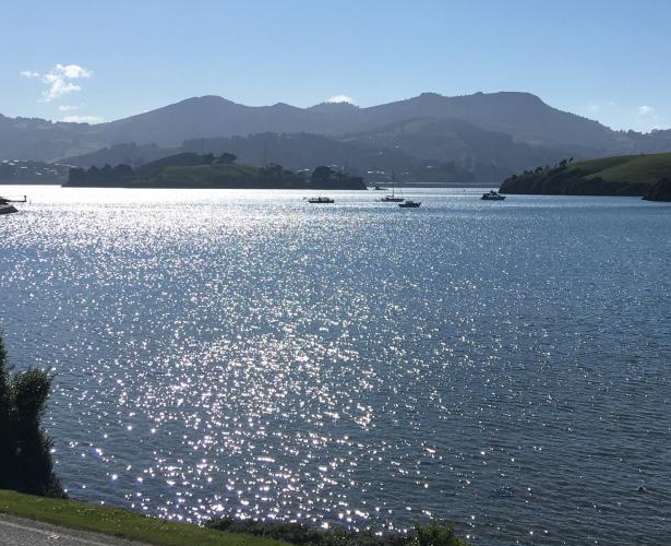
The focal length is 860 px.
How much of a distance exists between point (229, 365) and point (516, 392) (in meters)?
16.7

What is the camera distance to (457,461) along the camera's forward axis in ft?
108

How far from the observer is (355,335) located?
59.8m

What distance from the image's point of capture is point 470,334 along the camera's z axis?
196ft

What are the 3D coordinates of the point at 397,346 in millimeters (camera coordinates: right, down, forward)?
(4011, 4752, 55478)

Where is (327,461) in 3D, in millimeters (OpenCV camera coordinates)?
(-293, 7236, 33081)

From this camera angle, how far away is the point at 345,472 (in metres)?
31.9

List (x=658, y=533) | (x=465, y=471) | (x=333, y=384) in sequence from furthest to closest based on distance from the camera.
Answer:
(x=333, y=384)
(x=465, y=471)
(x=658, y=533)

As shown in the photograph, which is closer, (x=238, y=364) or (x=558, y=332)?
(x=238, y=364)

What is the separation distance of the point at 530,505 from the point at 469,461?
4378 mm

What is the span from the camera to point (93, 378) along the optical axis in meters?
46.7

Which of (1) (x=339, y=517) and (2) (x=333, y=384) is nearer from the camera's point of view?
(1) (x=339, y=517)

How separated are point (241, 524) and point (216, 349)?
30.0 meters

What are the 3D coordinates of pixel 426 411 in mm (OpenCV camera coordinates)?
(4188, 6385, 39795)

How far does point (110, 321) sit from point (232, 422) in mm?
31570

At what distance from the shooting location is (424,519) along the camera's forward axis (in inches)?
1095

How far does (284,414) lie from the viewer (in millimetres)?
39580

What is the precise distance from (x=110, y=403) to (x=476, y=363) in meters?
20.9

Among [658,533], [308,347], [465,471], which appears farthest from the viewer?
[308,347]

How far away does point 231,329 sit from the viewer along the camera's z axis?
2481 inches

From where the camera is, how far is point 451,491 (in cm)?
2991

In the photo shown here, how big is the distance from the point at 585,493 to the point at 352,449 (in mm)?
9185

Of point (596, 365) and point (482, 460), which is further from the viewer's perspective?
point (596, 365)
